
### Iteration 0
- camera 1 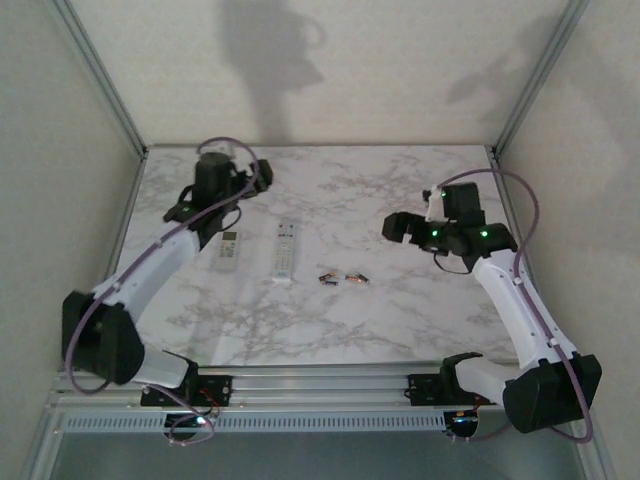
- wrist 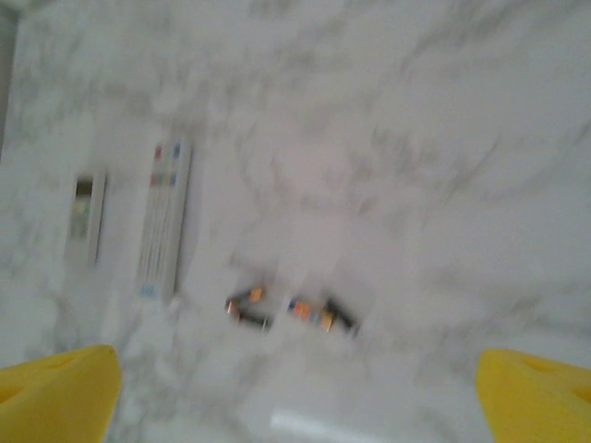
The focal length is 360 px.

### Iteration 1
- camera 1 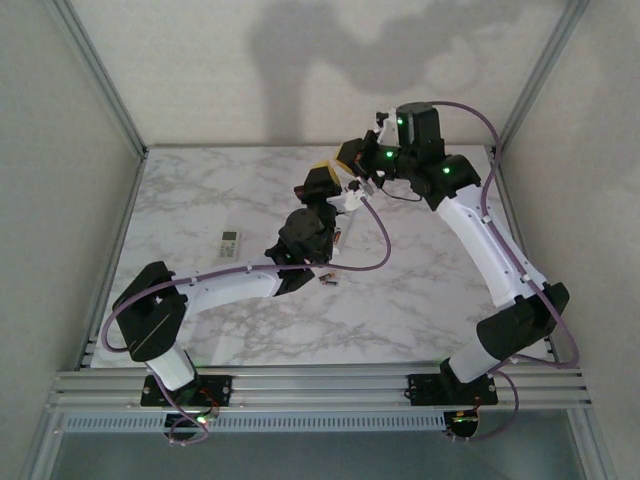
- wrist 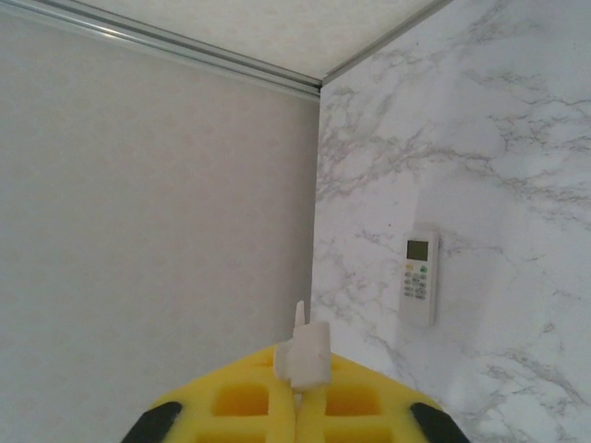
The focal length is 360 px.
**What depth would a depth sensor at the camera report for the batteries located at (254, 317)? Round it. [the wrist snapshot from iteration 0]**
0.34m

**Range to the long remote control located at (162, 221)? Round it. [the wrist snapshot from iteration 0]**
0.41m

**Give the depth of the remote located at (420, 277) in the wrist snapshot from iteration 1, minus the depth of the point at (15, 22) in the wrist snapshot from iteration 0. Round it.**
-0.21m

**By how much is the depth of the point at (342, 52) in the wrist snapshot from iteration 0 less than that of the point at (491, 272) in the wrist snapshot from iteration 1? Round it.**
0.10m

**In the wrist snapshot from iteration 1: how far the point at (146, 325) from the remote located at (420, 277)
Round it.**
0.49m

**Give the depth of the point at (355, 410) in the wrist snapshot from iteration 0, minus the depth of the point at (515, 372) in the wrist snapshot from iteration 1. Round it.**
-0.11m

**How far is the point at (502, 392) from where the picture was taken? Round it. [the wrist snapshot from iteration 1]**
0.40m

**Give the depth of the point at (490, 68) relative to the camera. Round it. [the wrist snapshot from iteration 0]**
0.27m

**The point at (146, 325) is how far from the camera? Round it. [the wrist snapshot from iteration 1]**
0.66m

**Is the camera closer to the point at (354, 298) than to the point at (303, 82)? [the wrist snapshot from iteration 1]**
yep

